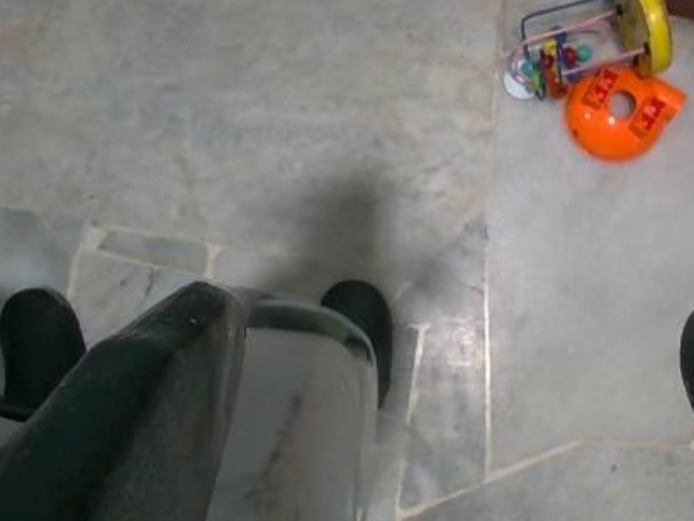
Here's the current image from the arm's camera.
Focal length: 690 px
Operator: Please tell me the depth of the toy at (611, 56) as seen from the camera.
Robot: The toy at (611, 56) lies at roughly 23.1 inches from the camera.
Operator: Please tell me the depth of the surface at (445, 206) as seen from the camera.
Robot: The distance from the camera to the surface at (445, 206) is 24.8 inches.
Operator: How far into the scene is the surface at (158, 106), counting from the camera?
Robot: The distance between the lens and the surface at (158, 106) is 25.9 inches.
Operator: How far off is the surface at (409, 85) from whoever took this picture?
Robot: The depth of the surface at (409, 85) is 25.1 inches.
Operator: I'd like the distance from the camera to the surface at (479, 95).
Robot: The range from the camera to the surface at (479, 95) is 24.8 inches.
Operator: How far does the surface at (475, 411) lie from the point of view of this shot?
Robot: From the viewpoint of this photo, the surface at (475, 411) is 24.5 inches away.
Operator: Are the camera and the surface at (31, 97) separated by more than 10 inches?
Robot: yes
